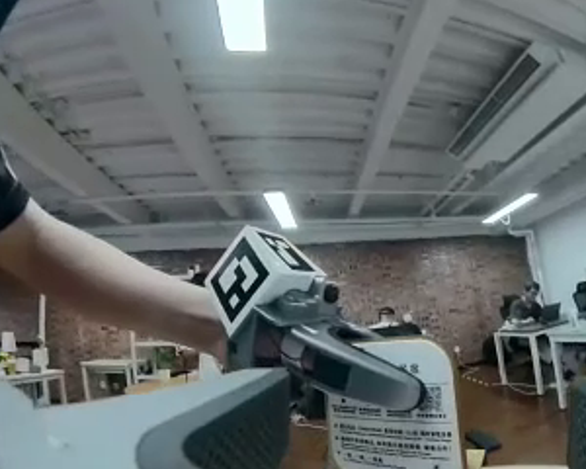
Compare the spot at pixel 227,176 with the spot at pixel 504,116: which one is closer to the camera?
the spot at pixel 504,116

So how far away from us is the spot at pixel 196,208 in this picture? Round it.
approx. 4.6 m

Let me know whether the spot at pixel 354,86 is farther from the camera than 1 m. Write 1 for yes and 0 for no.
1

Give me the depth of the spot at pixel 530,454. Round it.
approx. 1.3 m

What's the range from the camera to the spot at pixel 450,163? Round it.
approx. 3.2 m

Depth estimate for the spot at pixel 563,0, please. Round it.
approx. 1.0 m

